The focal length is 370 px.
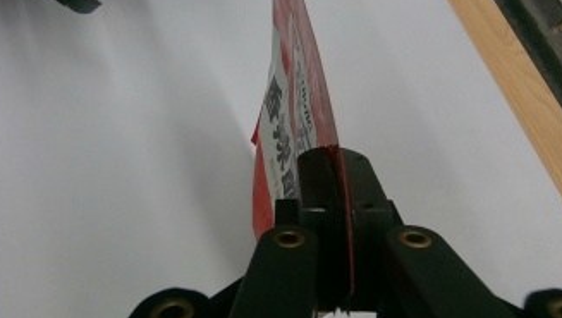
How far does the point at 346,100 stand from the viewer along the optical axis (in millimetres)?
365

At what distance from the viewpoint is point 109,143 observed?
319mm

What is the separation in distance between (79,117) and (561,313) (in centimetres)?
34.7

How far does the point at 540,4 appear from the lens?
4.221 ft

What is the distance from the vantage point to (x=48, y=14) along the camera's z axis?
0.35 metres

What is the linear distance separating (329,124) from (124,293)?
0.26m

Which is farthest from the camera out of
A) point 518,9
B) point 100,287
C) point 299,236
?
point 518,9

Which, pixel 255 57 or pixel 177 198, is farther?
pixel 255 57

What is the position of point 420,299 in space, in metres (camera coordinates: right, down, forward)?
(0.021, 0.022, 0.056)

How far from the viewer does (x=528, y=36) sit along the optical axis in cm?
125.4

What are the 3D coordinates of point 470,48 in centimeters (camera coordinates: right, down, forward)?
(21.2, -12.3, 40.7)

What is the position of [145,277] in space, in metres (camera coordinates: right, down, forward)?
(-0.103, 0.090, 0.290)

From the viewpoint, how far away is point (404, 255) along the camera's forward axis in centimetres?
6.5

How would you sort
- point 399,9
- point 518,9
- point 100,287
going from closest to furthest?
1. point 100,287
2. point 399,9
3. point 518,9

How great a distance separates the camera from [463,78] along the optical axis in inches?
15.45

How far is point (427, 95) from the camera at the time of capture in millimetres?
379

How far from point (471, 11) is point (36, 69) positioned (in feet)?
1.57

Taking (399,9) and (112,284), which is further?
(399,9)

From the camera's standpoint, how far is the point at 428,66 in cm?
39.1

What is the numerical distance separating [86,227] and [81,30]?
0.18 m

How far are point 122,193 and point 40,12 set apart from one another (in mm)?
192

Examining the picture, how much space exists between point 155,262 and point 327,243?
24.6 cm

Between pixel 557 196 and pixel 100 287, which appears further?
pixel 557 196
